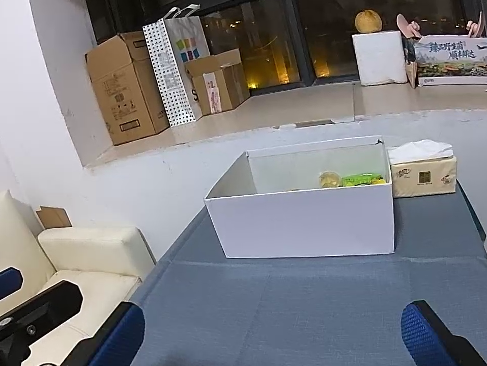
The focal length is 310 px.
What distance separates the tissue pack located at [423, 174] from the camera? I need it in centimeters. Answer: Roughly 53.5 cm
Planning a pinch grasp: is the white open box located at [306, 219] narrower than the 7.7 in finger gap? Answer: No
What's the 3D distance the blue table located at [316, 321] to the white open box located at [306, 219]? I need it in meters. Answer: Roughly 0.149 m
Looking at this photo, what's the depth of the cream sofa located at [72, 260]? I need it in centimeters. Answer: Roughly 113.1 cm
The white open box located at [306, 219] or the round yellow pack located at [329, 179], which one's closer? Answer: The white open box
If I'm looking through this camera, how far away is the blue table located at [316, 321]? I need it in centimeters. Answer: Roughly 38.2 cm
